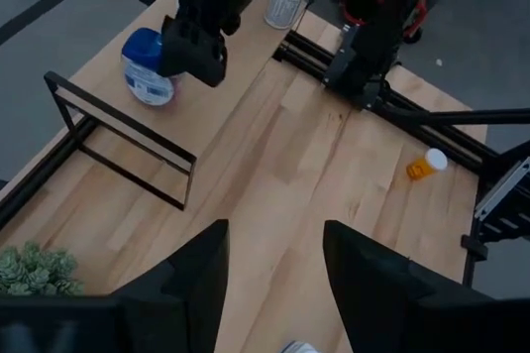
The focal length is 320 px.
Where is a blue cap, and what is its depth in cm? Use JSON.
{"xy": [143, 46], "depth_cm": 34.5}
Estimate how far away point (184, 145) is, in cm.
40.8
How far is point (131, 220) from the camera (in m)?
0.502
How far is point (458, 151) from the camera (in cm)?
72.8
